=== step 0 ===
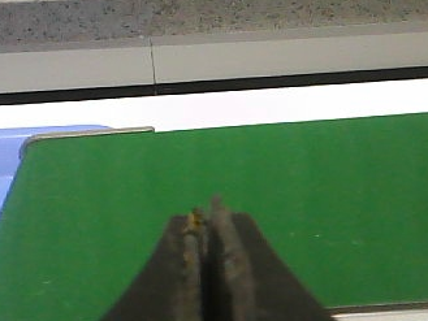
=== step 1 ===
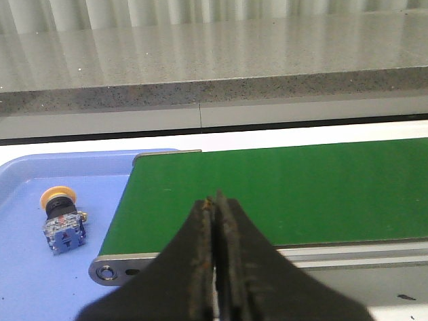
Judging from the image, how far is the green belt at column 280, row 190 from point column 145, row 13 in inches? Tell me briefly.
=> It comes to 32.6 inches.
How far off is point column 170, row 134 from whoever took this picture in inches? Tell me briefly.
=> Maybe 22.5 inches.
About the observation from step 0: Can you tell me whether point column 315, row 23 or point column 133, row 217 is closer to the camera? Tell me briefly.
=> It looks like point column 133, row 217 is nearer.
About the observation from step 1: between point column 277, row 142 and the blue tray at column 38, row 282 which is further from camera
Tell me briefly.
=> Farther: point column 277, row 142
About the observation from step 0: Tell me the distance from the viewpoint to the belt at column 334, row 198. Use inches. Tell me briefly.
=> That's 12.4 inches.
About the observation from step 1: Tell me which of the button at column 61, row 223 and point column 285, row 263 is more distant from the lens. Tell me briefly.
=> The button at column 61, row 223, by depth.
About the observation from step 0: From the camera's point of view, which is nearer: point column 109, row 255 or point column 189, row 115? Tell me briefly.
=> It looks like point column 109, row 255 is nearer.
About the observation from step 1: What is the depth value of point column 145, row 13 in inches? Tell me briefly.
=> About 37.5 inches.
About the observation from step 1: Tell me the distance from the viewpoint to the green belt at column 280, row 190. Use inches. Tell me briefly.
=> It's about 12.2 inches away.
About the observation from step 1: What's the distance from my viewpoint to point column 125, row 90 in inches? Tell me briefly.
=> That's 20.5 inches.
